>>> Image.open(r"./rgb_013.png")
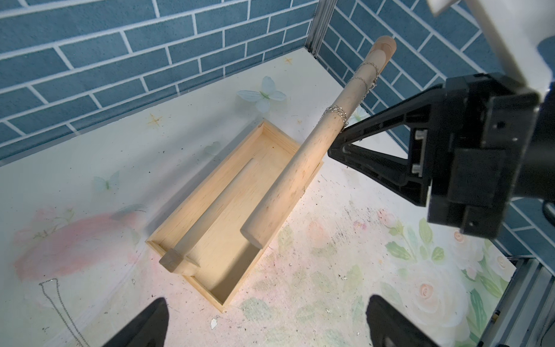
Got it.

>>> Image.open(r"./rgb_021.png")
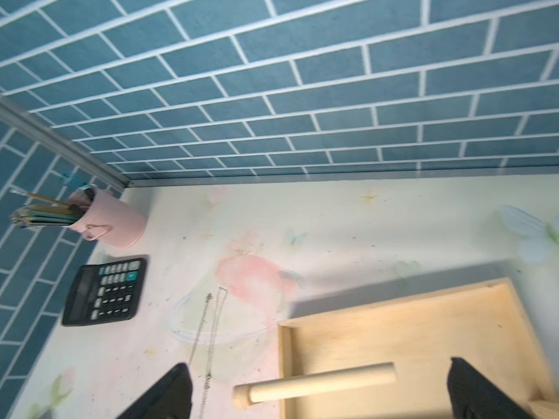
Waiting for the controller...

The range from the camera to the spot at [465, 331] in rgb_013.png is 14in.
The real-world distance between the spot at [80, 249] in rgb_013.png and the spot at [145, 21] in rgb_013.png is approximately 14in.
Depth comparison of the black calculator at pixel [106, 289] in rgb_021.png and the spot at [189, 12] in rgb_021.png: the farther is the black calculator at pixel [106, 289] in rgb_021.png.
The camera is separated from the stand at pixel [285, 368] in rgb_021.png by 14in.
